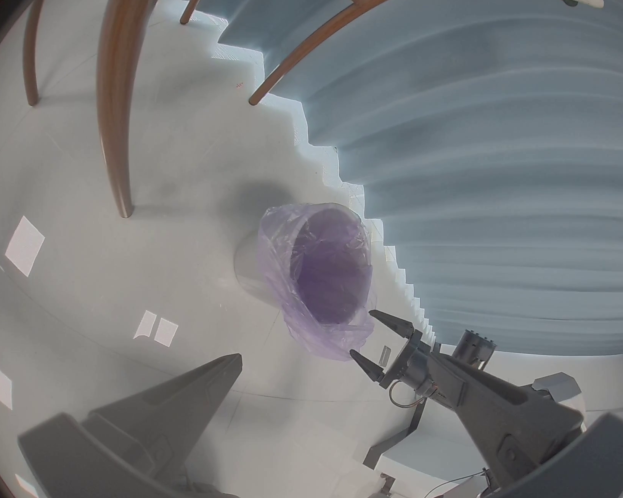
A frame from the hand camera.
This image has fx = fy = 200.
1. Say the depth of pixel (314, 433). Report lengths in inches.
approx. 23.1 inches
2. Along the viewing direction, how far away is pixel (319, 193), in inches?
approx. 25.8 inches
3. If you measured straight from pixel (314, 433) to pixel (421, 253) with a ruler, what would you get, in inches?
approx. 36.5 inches
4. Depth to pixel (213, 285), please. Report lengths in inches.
approx. 16.4 inches
